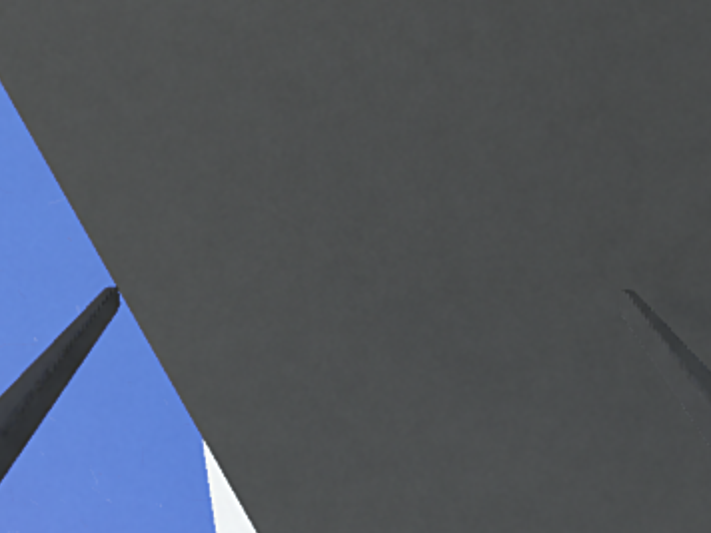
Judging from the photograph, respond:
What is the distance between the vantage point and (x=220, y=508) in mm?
379

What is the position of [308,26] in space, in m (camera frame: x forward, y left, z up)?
(0.139, 0.009, 0.047)

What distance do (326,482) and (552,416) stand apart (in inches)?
3.18

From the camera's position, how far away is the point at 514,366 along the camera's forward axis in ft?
0.602

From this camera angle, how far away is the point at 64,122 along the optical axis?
0.170m

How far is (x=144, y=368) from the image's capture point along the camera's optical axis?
0.323 metres

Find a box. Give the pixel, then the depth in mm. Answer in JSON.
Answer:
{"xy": [444, 148], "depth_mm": 149}

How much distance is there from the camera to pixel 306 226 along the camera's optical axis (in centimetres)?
17.2

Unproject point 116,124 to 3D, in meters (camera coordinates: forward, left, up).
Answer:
(0.167, 0.055, 0.033)

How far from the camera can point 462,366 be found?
18.8 cm

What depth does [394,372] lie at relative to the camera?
196 millimetres

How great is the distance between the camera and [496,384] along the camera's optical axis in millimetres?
189
